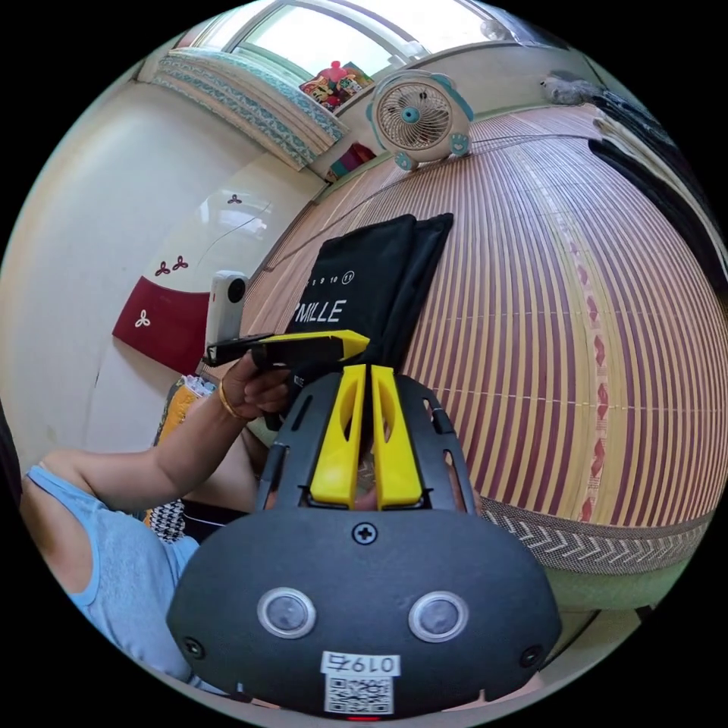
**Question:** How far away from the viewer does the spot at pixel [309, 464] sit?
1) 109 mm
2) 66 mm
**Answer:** 2)

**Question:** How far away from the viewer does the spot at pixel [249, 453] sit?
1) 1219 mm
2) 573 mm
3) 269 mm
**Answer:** 2)

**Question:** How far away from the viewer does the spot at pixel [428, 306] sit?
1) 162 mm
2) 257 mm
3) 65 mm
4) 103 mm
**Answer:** 2)

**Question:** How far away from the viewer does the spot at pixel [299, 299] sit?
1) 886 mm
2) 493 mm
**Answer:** 2)

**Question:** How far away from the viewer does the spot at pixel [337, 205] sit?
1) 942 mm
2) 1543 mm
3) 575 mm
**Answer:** 1)

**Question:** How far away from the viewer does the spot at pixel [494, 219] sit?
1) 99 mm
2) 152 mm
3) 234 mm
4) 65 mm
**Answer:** 3)

